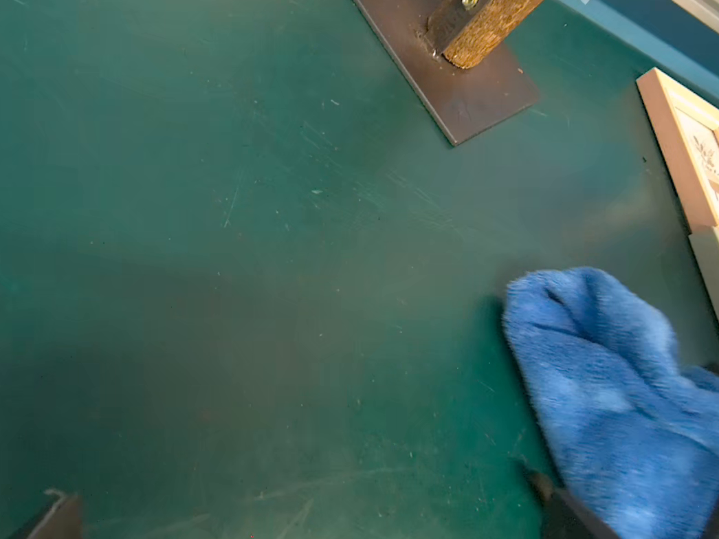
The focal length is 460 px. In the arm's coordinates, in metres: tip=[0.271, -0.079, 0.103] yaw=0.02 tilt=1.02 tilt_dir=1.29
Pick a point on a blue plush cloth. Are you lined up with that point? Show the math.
Blue plush cloth: pixel (643, 425)
Going straight down, the gripper lands at: (205, 478)
Offset right in the picture ≈ 0.193 m
Offset up in the picture ≈ 0.019 m
Picture right, in the arm's axes = (cos(yaw), sin(yaw)) = (cos(0.02), sin(0.02)) = (1.000, 0.020)
Picture up, in the arm's axes = (-sin(yaw), cos(yaw)) = (-0.020, 1.000)
Move = offset right · picture right + offset up · picture up = 0.193 · (1.000, 0.020) + 0.019 · (-0.020, 1.000) = (0.193, 0.023) m
Goal = tip + move = (0.271, -0.079) + (0.193, 0.023) = (0.464, -0.056) m
Distance to move = √(0.193² + 0.023²) = 0.194 m
Lined up (within 0.02 m)? 0.194 ≥ 0.02, so no
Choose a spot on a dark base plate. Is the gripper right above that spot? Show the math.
Dark base plate: pixel (473, 98)
Going straight down, the gripper lands at: (205, 478)
Offset right in the picture ≈ 0.172 m
Offset up in the picture ≈ 0.228 m
Picture right, in the arm's axes = (cos(yaw), sin(yaw)) = (cos(0.02), sin(0.02)) = (1.000, 0.020)
Picture up, in the arm's axes = (-sin(yaw), cos(yaw)) = (-0.020, 1.000)
Move = offset right · picture right + offset up · picture up = 0.172 · (1.000, 0.020) + 0.228 · (-0.020, 1.000) = (0.167, 0.231) m
Goal = tip + move = (0.271, -0.079) + (0.167, 0.231) = (0.438, 0.152) m
Distance to move = √(0.167² + 0.231²) = 0.285 m
Lined up (within 0.02 m)? 0.285 ≥ 0.02, so no
